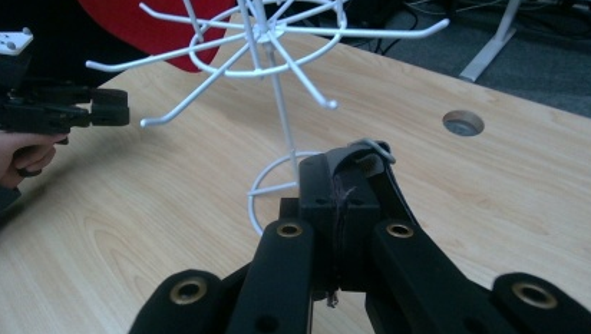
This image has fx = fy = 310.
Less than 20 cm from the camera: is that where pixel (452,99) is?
no
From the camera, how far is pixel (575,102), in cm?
120.3 cm from the camera.
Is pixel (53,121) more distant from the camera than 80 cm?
no
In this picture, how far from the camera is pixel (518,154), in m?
The depth is 0.364 m.
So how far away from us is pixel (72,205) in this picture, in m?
Around 0.392 m.
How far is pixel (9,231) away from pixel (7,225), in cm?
My estimate is 1.0 cm.
